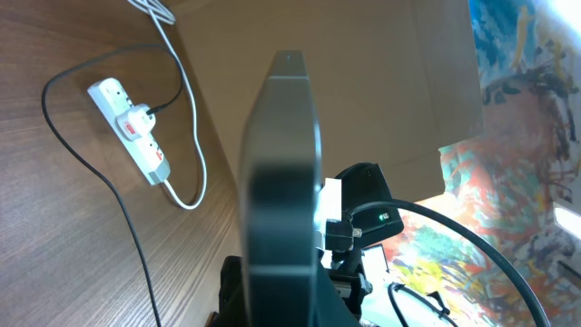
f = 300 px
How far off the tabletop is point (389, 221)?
39.1 cm

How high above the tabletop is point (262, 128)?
35.7 cm

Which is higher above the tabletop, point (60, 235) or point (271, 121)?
point (271, 121)

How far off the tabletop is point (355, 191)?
36.9 cm

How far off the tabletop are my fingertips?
34.4 cm

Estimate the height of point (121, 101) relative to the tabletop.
2.6 cm

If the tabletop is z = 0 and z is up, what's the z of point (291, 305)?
35.4 cm

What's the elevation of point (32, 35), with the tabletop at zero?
0.0 cm

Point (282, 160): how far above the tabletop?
36.0 cm

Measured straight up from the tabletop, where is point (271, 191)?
35.7 cm

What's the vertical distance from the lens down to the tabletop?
37.1 cm

